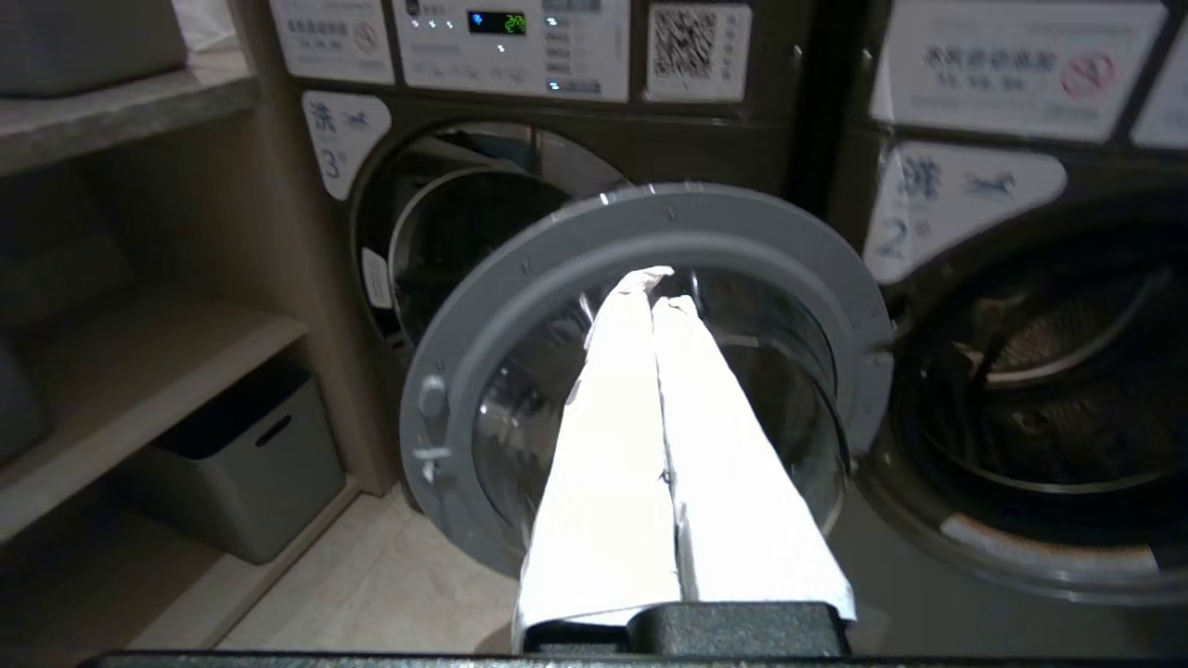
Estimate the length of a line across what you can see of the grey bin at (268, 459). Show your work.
Physical size ≈ 36.0 cm
Edge pixels: (175, 526), (325, 419)
Apparent size = √((325 − 175)² + (526 − 419)²) = 184 px
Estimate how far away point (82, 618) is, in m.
1.070
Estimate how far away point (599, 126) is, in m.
0.665
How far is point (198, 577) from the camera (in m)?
1.126
